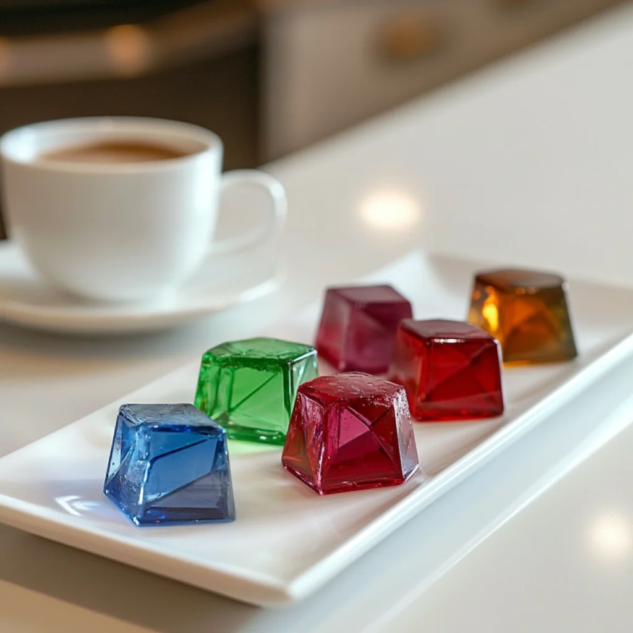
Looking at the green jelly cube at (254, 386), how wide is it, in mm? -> 33 mm
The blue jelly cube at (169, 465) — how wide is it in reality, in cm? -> 2.9 cm
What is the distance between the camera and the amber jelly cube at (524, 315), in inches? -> 17.9 in
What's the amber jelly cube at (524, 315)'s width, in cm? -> 2.7 cm
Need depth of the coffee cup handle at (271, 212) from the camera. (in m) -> 0.534 m
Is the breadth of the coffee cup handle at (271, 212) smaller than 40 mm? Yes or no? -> yes
